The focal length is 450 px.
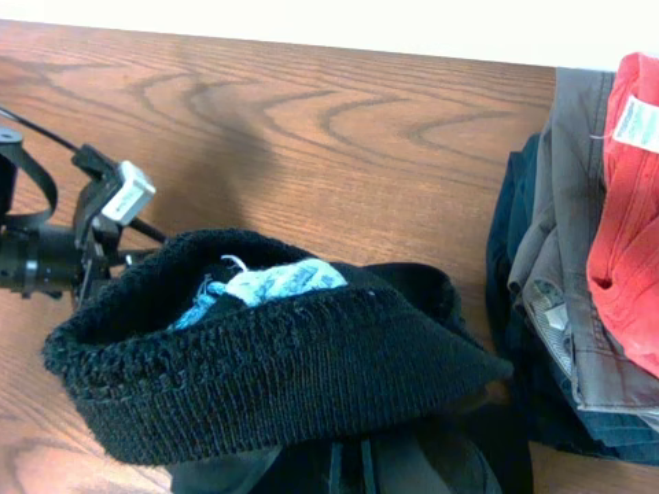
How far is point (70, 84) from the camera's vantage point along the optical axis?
67.7 centimetres

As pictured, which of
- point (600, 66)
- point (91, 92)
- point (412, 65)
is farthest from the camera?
point (91, 92)

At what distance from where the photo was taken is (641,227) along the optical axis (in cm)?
27.6

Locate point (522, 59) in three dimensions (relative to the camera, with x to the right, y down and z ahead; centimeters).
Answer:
(20.9, -20.3, 47.0)

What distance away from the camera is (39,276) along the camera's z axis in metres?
0.36

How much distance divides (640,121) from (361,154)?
272mm

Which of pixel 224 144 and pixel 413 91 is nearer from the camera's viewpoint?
pixel 413 91

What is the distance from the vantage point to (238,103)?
57.1 cm

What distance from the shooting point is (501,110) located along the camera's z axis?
1.525ft

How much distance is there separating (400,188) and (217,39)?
0.35m

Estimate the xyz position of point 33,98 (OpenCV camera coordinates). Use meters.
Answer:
(-0.450, -0.227, 0.690)

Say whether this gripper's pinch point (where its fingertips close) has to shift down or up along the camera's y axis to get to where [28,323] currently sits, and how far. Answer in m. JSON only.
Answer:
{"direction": "down", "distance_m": 0.059}

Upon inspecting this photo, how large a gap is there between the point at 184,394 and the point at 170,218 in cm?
49.9

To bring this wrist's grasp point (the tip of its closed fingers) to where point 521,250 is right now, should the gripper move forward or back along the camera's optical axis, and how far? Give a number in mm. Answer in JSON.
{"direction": "forward", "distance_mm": 236}

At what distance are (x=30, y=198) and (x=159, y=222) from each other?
0.725ft

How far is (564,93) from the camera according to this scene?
1.165 feet

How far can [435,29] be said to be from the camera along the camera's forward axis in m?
0.47

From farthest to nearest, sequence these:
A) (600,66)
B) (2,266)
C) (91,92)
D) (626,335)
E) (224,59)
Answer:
1. (91,92)
2. (224,59)
3. (600,66)
4. (2,266)
5. (626,335)

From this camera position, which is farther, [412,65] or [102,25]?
[102,25]

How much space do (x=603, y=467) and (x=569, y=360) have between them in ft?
0.85

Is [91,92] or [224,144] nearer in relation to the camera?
[224,144]

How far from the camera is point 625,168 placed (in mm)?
284

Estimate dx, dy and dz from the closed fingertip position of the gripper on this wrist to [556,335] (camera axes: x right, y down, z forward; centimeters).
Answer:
(15.2, 2.6, 20.4)

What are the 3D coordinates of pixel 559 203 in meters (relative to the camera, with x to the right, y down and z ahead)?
(0.170, -0.032, 0.322)

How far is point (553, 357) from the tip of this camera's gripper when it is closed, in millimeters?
261

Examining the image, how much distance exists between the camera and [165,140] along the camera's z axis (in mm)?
586

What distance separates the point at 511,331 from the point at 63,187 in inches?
23.06
